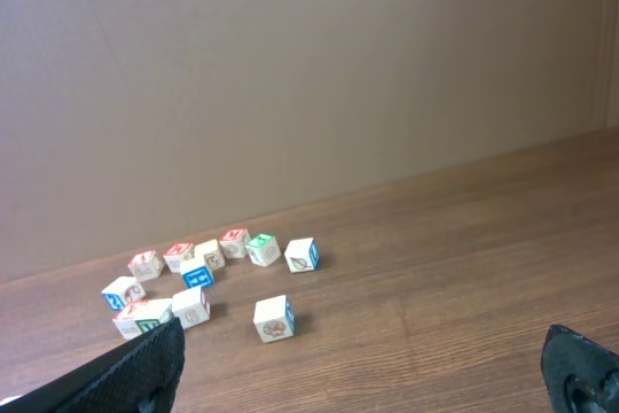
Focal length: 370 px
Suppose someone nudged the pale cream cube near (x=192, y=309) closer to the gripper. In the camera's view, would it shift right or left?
right
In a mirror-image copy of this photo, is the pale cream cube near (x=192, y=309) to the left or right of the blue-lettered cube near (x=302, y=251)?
right
